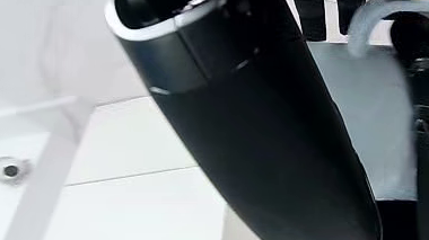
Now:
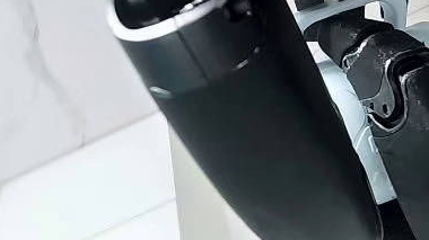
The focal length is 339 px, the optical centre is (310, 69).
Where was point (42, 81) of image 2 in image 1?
hidden
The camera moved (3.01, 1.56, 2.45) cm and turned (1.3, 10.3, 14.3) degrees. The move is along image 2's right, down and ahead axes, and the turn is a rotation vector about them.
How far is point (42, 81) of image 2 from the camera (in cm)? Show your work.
In image 1: hidden, so can't triangulate
Depth ~ 71.0 cm
